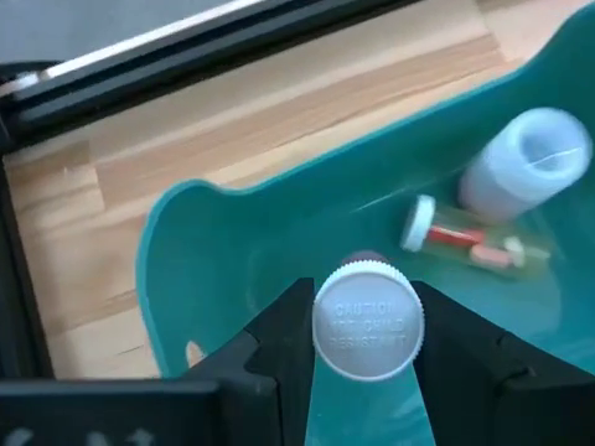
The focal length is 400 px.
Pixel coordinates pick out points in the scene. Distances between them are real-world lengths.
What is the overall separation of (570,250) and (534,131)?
0.266 feet

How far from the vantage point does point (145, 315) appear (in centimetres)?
12.6

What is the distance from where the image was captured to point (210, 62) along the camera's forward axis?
234 millimetres

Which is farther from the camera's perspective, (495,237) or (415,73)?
(415,73)

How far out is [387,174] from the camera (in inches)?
7.63

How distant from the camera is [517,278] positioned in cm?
19.2

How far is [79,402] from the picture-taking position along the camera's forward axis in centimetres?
3.7

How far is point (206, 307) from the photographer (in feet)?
0.535

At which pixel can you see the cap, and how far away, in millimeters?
(320,323), 87 millimeters

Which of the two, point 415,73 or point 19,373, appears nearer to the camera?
point 19,373

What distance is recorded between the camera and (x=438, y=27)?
24.3cm

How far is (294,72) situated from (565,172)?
16.0 cm

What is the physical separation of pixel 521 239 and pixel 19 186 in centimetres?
26.4

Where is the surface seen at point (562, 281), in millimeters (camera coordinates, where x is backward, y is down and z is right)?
(-192, 30, 133)

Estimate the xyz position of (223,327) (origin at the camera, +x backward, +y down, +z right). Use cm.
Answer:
(-17.0, 4.4, -3.1)

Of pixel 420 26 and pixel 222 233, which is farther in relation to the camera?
pixel 420 26

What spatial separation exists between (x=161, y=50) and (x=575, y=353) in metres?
0.264

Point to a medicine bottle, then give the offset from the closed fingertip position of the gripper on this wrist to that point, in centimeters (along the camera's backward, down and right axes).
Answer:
(368, 323), offset (2.2, 0.2, -0.2)

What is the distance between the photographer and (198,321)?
6.05 inches
